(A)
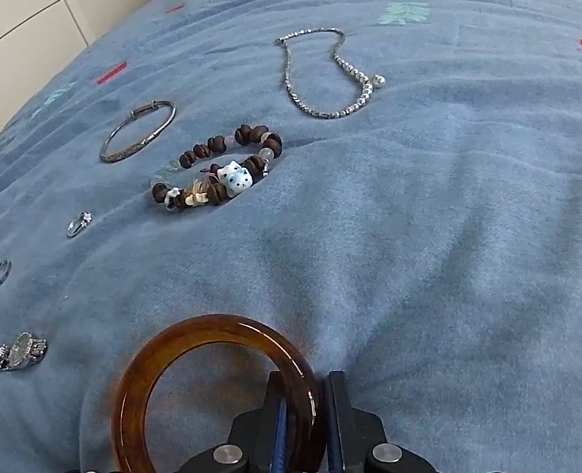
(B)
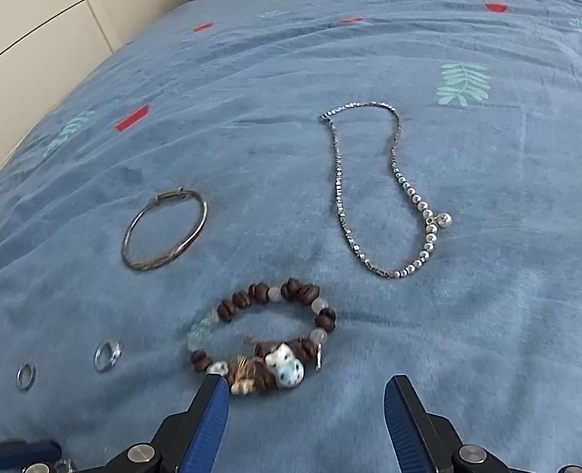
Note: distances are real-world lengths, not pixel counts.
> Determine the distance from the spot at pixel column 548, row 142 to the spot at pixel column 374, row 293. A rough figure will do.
approx. 184 mm
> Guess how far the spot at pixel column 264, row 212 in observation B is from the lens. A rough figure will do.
approx. 223 mm
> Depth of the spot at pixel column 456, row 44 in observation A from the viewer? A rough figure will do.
approx. 239 mm
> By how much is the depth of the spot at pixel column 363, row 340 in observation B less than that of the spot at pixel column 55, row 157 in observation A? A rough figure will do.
134 mm
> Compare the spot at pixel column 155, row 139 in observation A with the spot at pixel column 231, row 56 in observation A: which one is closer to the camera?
the spot at pixel column 155, row 139 in observation A
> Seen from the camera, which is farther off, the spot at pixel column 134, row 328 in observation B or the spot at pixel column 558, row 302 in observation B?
the spot at pixel column 134, row 328 in observation B
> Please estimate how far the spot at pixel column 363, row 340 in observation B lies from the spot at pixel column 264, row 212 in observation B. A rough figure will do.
approx. 103 mm
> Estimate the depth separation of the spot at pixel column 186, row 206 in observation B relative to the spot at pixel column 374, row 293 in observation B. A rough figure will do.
approx. 83 mm
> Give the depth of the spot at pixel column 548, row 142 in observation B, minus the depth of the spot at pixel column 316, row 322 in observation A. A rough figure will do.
95 mm
